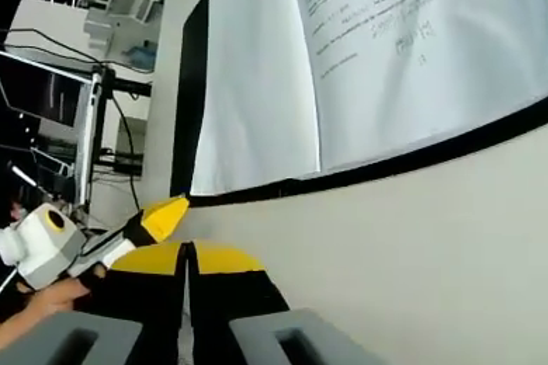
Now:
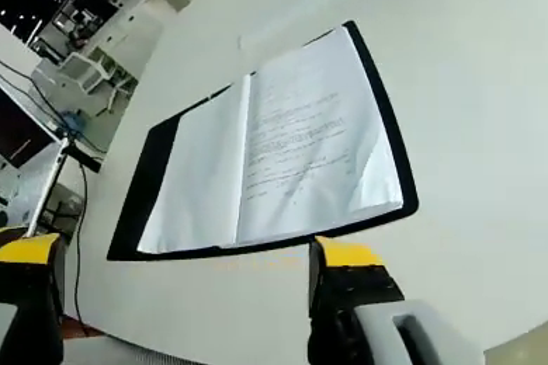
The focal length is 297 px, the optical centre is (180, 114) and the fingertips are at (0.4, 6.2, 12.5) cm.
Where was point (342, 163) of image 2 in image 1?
out of view
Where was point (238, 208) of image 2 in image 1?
[312, 98]
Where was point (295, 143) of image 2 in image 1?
out of view
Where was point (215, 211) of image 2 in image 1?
[274, 110]
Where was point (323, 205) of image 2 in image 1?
[490, 51]
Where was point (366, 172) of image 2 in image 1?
out of view
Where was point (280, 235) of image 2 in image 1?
[409, 143]
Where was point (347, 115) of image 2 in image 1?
out of view
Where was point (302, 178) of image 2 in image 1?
[420, 5]
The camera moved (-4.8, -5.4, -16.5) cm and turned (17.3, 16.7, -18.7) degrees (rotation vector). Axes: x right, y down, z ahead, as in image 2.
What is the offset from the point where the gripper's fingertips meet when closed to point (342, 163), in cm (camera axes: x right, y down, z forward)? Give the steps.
Same point in image 1: out of view, so can't triangulate
Depth by eye: about 26.9 cm
Right of the camera: about 16.5 cm
Down from the camera: about 5.0 cm
From the fingertips = (right, down, depth) - fingertips = (16.5, 5.0, 26.9) - (0.4, 6.2, 12.5) = (16.1, -1.2, 14.4) cm
Between the fingers? no
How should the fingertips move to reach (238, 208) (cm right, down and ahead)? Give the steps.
Same point in image 1: (312, 98)
Lens distortion: too large to triangulate
Depth by eye: about 34.1 cm
Right of the camera: about 6.9 cm
Down from the camera: about 11.4 cm
From the fingertips = (right, down, depth) - fingertips = (6.9, 11.4, 34.1) - (0.4, 6.2, 12.5) = (6.5, 5.2, 21.6) cm
Between the fingers? no
